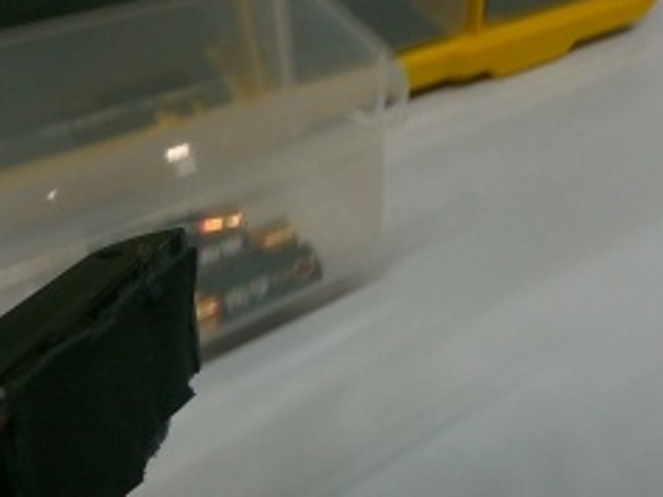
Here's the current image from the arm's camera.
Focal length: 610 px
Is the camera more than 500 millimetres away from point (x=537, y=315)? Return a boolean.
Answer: false
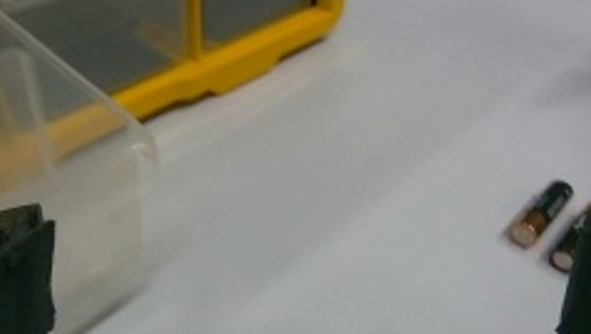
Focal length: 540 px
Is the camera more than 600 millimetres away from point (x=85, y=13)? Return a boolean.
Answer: false
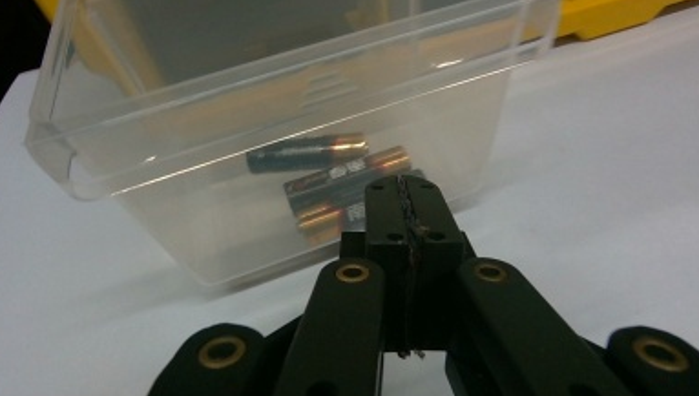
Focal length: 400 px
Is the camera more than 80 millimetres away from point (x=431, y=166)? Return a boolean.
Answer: true
